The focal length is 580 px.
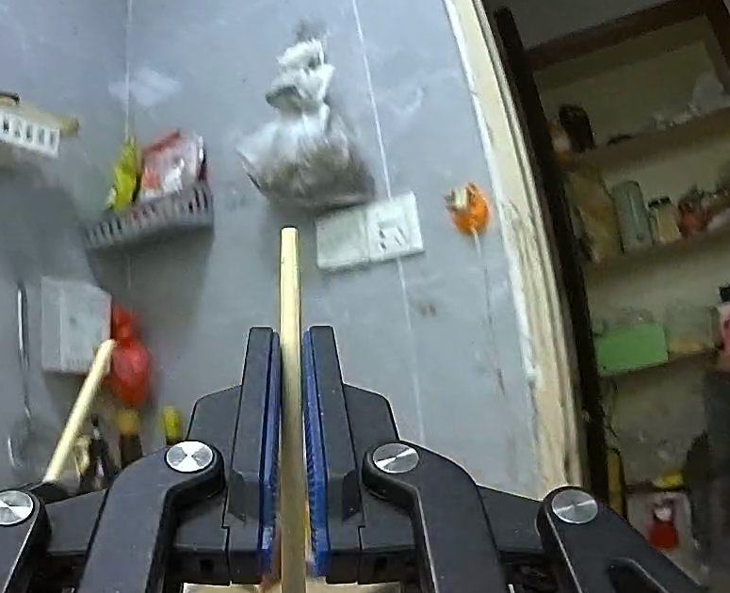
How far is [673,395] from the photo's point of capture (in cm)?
179.4

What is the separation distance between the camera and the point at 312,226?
0.922 metres

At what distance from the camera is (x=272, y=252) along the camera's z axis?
3.144 ft

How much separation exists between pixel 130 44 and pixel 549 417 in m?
1.182

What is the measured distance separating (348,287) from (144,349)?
424mm

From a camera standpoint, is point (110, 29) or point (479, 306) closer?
point (479, 306)

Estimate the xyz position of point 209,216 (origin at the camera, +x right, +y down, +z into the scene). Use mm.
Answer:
(-279, -141, 1010)

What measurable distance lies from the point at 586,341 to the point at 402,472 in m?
1.528

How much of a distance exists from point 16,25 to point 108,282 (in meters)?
0.562

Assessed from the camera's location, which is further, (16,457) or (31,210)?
(31,210)

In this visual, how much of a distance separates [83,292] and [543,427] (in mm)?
777

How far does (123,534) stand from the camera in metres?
0.065

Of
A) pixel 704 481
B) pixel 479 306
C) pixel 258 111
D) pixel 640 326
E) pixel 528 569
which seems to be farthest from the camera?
pixel 640 326

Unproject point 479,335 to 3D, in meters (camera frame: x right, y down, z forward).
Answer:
(0.160, 0.057, 0.801)

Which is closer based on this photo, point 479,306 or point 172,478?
point 172,478

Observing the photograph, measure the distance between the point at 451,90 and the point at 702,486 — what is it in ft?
4.528

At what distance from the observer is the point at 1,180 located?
0.863 metres

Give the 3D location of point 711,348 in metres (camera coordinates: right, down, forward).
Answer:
(1.137, 0.218, 1.656)

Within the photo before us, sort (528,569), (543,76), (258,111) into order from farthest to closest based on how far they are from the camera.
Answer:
(543,76) > (258,111) > (528,569)

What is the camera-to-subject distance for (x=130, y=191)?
1.003 meters

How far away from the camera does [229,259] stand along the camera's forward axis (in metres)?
1.000

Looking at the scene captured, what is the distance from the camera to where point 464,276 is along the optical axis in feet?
2.676

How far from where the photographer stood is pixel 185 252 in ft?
3.439
